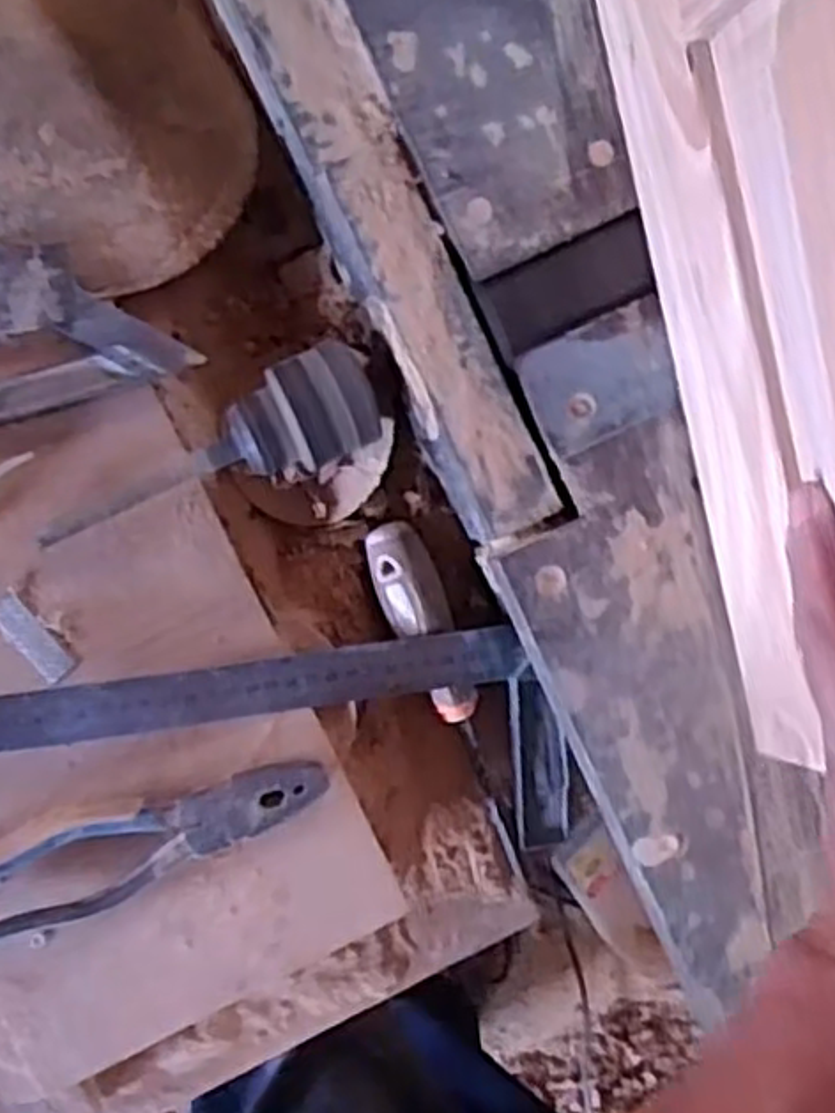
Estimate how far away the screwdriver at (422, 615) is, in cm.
53.4
